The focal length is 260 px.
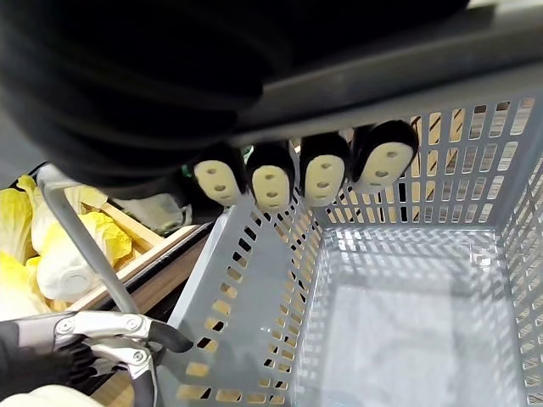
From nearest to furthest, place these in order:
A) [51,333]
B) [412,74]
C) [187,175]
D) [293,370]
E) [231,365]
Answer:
[412,74], [187,175], [51,333], [231,365], [293,370]

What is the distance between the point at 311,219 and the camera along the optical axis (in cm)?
34.9

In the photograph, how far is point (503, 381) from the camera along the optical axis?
23.6 centimetres

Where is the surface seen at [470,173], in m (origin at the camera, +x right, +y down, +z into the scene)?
(0.197, -0.038, 0.245)

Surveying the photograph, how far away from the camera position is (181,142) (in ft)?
0.199

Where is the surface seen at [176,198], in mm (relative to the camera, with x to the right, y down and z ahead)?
(-31, -5, 91)

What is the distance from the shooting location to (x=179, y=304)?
179mm

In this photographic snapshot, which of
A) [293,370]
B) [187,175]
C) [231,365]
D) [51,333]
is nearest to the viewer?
[187,175]

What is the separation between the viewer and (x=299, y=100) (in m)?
0.064

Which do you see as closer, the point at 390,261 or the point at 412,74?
the point at 412,74

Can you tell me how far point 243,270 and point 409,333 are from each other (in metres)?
0.195

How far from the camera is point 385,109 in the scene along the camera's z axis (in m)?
0.061

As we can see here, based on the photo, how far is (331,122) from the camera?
6.6cm

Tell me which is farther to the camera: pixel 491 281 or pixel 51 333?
pixel 491 281

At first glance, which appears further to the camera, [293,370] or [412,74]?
[293,370]

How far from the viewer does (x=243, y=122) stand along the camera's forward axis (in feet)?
0.238

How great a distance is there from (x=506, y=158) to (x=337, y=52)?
0.256 m

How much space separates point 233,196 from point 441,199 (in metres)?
0.278

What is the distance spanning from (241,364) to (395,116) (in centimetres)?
23.5

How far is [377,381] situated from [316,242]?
17.0 centimetres

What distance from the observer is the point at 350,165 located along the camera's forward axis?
8.8 centimetres

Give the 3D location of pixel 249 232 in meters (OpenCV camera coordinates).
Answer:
(-0.014, 0.018, 0.243)

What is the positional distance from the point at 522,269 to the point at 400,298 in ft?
0.379
